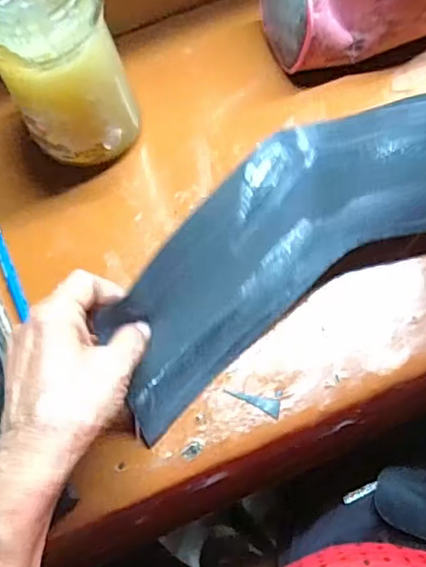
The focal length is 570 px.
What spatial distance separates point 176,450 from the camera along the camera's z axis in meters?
0.366

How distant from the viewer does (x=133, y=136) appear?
1.466ft

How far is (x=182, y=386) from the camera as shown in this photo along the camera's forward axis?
0.375m

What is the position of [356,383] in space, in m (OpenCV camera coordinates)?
(0.096, 0.067, 0.372)

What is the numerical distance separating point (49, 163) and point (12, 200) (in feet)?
0.123

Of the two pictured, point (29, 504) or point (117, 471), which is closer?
point (29, 504)

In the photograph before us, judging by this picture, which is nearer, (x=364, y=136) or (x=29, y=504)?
(x=29, y=504)

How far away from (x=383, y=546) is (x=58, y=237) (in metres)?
0.329

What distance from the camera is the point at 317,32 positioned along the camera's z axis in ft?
1.407

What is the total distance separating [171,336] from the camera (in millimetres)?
375

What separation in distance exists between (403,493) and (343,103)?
0.999 feet

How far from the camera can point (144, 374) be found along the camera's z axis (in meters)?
0.366

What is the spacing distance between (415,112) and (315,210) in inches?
3.29

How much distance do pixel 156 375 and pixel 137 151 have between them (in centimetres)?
17.5

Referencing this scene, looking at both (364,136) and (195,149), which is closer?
(364,136)

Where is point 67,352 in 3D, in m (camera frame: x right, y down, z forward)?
(-0.075, 0.037, 0.302)

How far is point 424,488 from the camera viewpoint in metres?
0.448

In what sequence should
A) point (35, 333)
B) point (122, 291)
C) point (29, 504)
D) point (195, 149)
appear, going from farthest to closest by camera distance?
point (195, 149) > point (122, 291) > point (35, 333) > point (29, 504)

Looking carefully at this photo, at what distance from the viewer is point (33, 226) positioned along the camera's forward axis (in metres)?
0.437

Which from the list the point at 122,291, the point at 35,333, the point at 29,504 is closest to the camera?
the point at 29,504

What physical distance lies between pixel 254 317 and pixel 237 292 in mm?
20

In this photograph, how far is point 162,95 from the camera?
0.468 metres

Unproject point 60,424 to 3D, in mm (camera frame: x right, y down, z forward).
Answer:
(-75, 70, 280)
